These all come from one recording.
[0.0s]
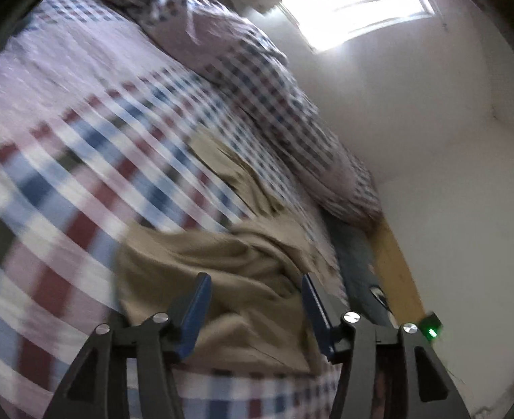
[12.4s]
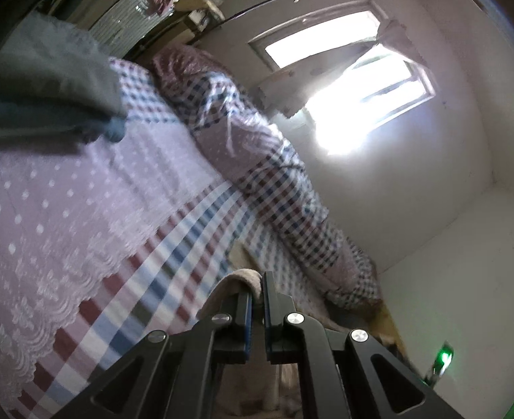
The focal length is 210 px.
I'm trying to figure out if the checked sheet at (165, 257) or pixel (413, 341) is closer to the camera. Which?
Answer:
Of the checked sheet at (165, 257) and pixel (413, 341), the one in front from the camera's view is the checked sheet at (165, 257).
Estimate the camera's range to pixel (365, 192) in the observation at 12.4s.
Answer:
Relative to the camera, pixel (365, 192) in the observation at 12.4s sits at a depth of 1.354 meters.
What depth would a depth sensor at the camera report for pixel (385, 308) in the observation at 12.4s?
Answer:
Pixel (385, 308) in the observation at 12.4s has a depth from the camera of 1.194 meters.
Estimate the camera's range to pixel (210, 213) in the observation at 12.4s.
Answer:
The camera is separated from pixel (210, 213) in the observation at 12.4s by 0.512 meters.
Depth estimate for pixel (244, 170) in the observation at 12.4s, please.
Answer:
Looking through the camera, pixel (244, 170) in the observation at 12.4s is about 0.768 meters away.
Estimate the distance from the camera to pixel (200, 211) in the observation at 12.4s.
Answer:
The distance between the lens and pixel (200, 211) in the observation at 12.4s is 0.476 meters.
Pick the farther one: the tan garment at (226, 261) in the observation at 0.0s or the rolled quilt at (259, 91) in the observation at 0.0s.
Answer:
Of the tan garment at (226, 261) in the observation at 0.0s and the rolled quilt at (259, 91) in the observation at 0.0s, the camera is farther from the rolled quilt.
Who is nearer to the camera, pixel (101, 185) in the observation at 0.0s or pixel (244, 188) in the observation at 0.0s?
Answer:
Looking at pixel (101, 185) in the observation at 0.0s and pixel (244, 188) in the observation at 0.0s, the camera sits closer to pixel (101, 185) in the observation at 0.0s.
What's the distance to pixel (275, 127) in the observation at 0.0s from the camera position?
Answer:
Measured from the camera, pixel (275, 127) in the observation at 0.0s is 0.709 meters away.
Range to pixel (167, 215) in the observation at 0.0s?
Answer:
The scene depth at pixel (167, 215) in the observation at 0.0s is 0.205 meters.
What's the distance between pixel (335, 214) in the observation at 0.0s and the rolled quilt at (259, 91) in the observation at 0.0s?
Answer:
The vector from pixel (335, 214) in the observation at 0.0s to the rolled quilt at (259, 91) in the observation at 0.0s has a length of 0.762 meters.
